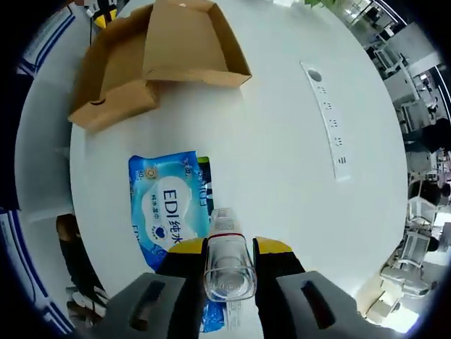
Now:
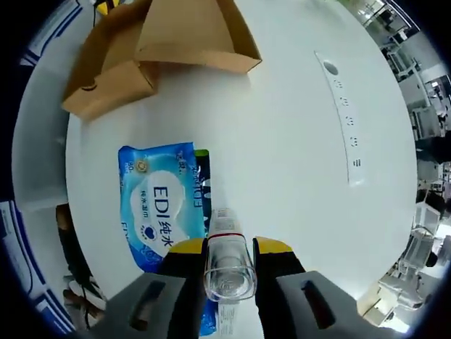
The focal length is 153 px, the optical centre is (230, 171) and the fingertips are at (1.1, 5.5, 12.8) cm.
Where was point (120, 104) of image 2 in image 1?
[126, 117]
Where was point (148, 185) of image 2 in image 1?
[158, 189]
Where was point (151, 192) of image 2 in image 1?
[161, 195]
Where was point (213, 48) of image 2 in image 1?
[209, 68]
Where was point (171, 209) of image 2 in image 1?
[180, 209]
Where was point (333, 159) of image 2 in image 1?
[319, 158]
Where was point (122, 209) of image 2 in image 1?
[133, 213]
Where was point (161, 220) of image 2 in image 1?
[171, 220]
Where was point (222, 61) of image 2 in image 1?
[218, 79]
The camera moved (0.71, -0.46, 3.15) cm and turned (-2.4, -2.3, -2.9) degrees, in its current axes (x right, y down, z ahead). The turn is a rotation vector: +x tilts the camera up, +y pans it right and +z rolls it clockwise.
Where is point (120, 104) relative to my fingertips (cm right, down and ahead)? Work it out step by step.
In image 1: (126, 117)
Lens distortion: too large to triangulate
Depth: about 18.6 cm
Right of the camera: about -18.1 cm
Down from the camera: about -11.0 cm
From the fingertips = (right, down, depth) - fingertips = (-18.1, -11.0, 18.6) - (1.1, 5.5, 12.8) = (-19.2, -16.5, 5.8) cm
Between the fingers? no
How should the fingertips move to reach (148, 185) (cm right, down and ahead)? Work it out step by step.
In image 1: (158, 189)
Lens distortion: too large to triangulate
Depth: about 16.0 cm
Right of the camera: about -9.6 cm
Down from the camera: about 1.6 cm
From the fingertips = (right, down, depth) - fingertips = (-9.6, 1.6, 16.0) - (1.1, 5.5, 12.8) = (-10.7, -3.9, 3.2) cm
Between the fingers? no
